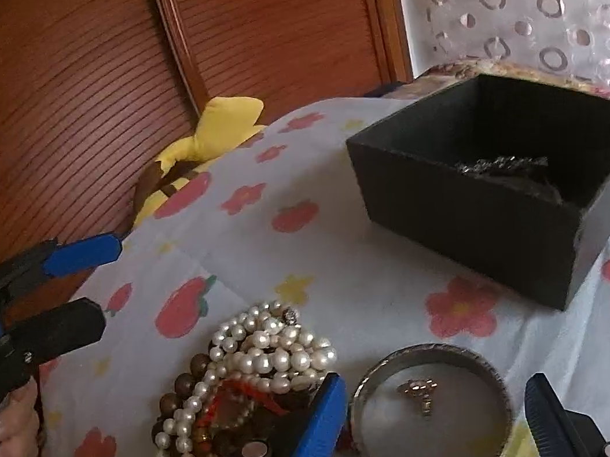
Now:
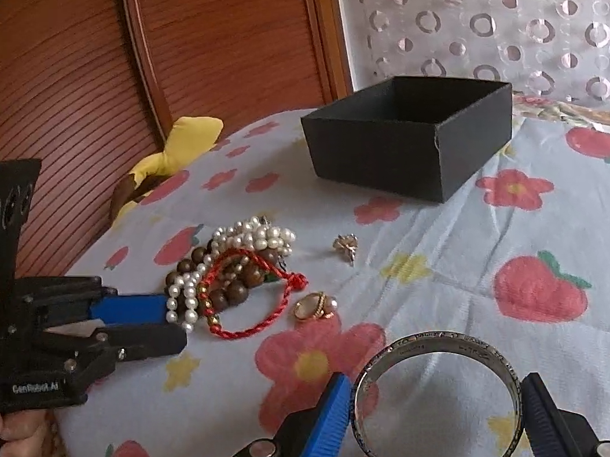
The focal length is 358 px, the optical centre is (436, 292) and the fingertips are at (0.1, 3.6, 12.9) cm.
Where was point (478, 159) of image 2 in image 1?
[607, 231]
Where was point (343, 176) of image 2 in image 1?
[408, 231]
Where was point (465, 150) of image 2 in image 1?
[600, 231]
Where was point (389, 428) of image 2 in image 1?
out of view
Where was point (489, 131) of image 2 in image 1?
out of view
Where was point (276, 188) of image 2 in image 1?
[313, 232]
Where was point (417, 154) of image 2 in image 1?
[541, 243]
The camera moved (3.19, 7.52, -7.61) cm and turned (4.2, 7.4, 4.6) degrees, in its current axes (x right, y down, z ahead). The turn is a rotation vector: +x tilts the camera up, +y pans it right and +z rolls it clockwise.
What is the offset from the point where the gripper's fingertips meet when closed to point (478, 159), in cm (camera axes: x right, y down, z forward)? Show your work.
Same point in image 1: (607, 231)
Lens distortion: large, but it has little effect on this depth
With the camera's turn undone = (607, 231) rotated by (-4.2, -7.4, -4.6) degrees = (548, 249)
Disparity in y = 249 - 159 = 90 px
Pixels from centre = 249 - 292 = -43 px
Depth = (focal length · move down - pixels from centre · move ahead) / disparity = (358 · 7.52 - (-43) · (-7.61)) / 90 = (2692.16 - 327.23) / 90 = 2364.93 / 90 = 26.3 cm
Right of the camera ≈ 3.3 cm
Down from the camera ≈ -10.3 cm
Offset = (right, down, depth) - fingertips = (3.3, -10.3, 26.3) - (0.1, 3.6, 12.9) = (3.2, -13.9, 13.4) cm
Between the fingers? no
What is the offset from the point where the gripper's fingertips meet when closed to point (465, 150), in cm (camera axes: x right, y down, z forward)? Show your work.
Same point in image 1: (600, 231)
Lens distortion: large, but it has little effect on this depth
With the camera's turn undone = (600, 231) rotated by (-4.2, -7.4, -4.6) degrees = (542, 250)
Disparity in y = 250 - 150 = 100 px
Pixels from centre = 250 - 292 = -42 px
Depth = (focal length · move down - pixels from centre · move ahead) / disparity = (358 · 7.52 - (-42) · (-7.61)) / 100 = (2692.16 - 319.62) / 100 = 2372.54 / 100 = 23.7 cm
Right of the camera ≈ 2.1 cm
Down from the camera ≈ -10.0 cm
Offset = (right, down, depth) - fingertips = (2.1, -10.0, 23.7) - (0.1, 3.6, 12.9) = (2.0, -13.6, 10.8) cm
Between the fingers? no
